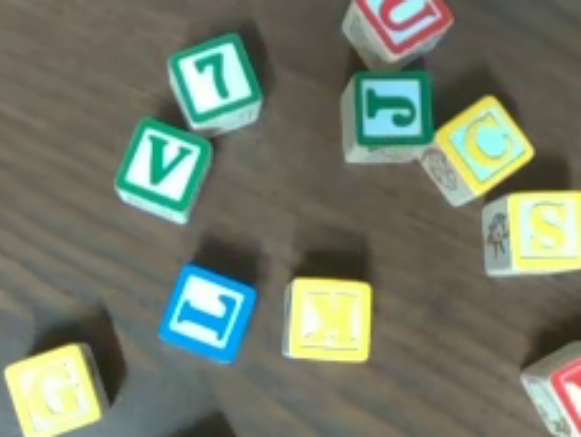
The spot at [224, 207] is at a depth of 347 mm.
The spot at [178, 57] is at a depth of 323 mm.
Relative to the camera, the spot at [247, 316] sits at a depth of 310 mm.
The spot at [475, 308] is at a depth of 352 mm.
The straight-line distance between the spot at [224, 207] and the spot at [475, 308] is 113 mm.
Seen from the camera, the spot at [359, 8] lies at a depth of 335 mm.
